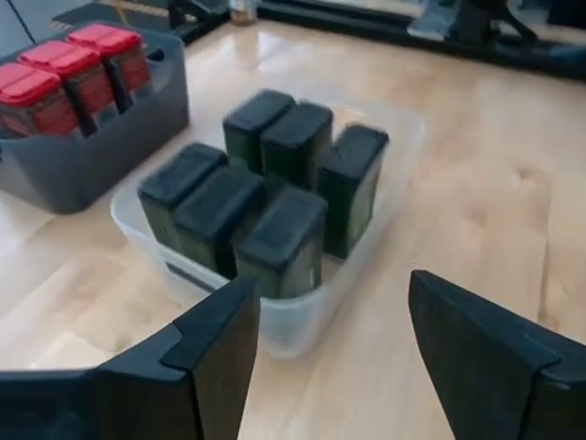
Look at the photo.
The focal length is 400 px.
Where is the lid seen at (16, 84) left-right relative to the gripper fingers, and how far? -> left: 0.237 metres
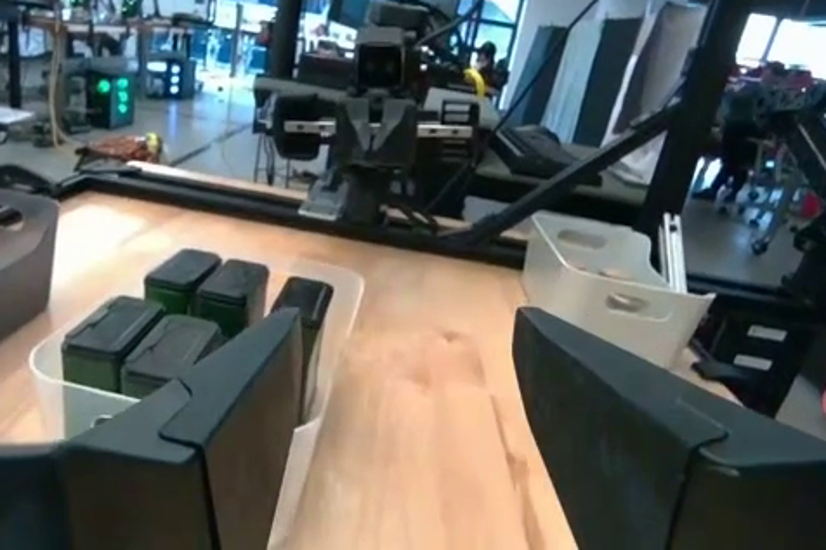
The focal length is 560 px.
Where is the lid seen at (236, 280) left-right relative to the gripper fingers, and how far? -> left: 0.083 metres
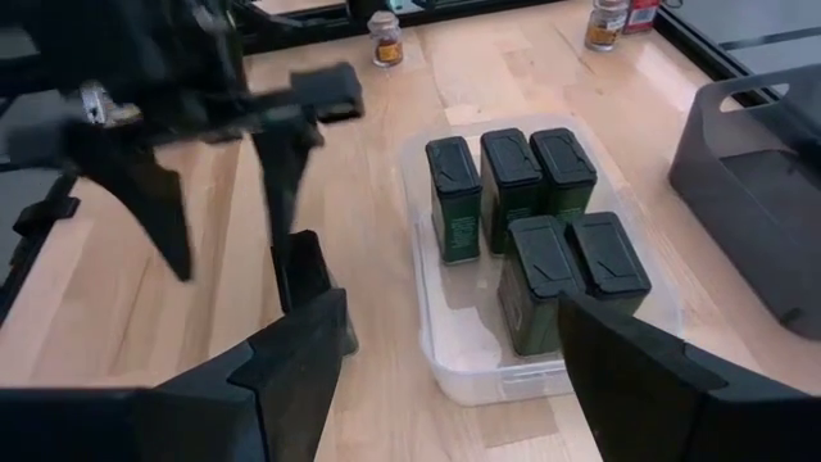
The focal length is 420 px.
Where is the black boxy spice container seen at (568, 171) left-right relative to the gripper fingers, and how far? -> right: 0.095 metres
